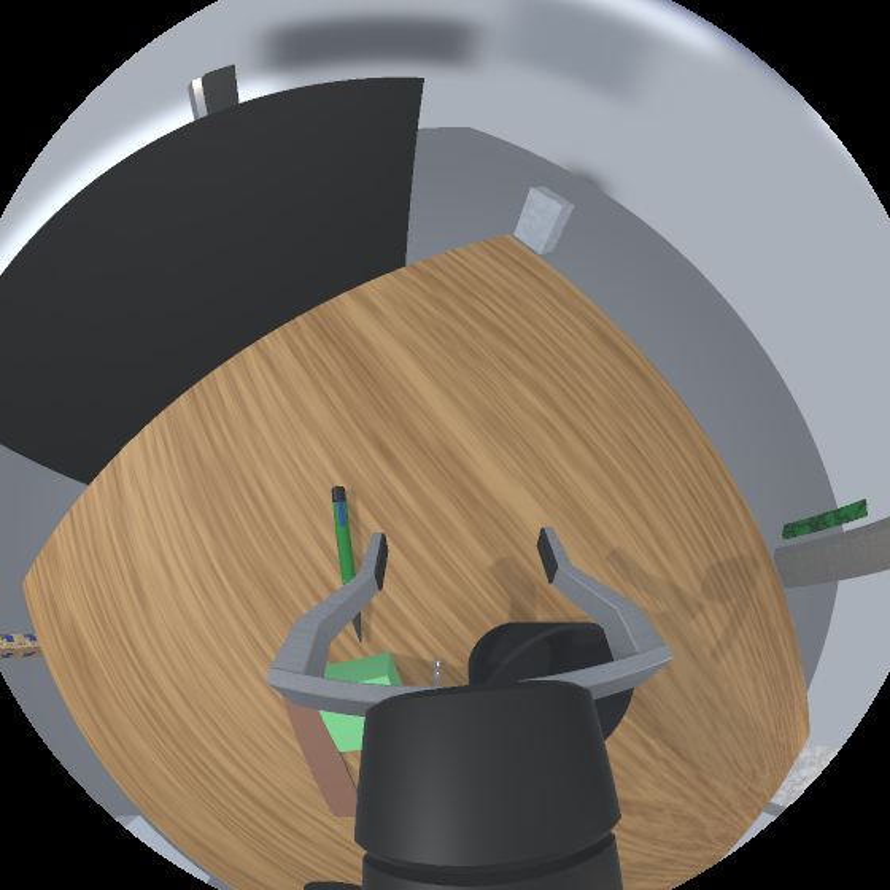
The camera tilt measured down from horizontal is 68 degrees.
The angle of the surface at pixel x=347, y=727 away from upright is 90 degrees.
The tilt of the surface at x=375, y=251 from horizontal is 90 degrees.
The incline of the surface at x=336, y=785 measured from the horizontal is 0 degrees.
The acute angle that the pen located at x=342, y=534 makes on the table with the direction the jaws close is 81 degrees.
